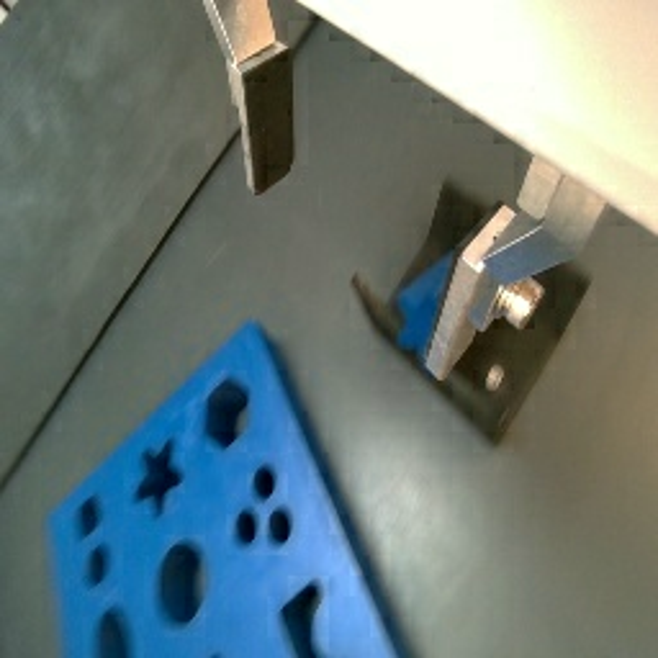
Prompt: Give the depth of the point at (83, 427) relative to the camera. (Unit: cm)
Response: Roughly 43 cm.

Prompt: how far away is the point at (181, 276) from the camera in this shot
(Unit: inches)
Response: About 17 in.

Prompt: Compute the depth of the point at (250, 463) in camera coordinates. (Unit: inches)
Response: The depth is 12 in.

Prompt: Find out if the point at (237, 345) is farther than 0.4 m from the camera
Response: nope

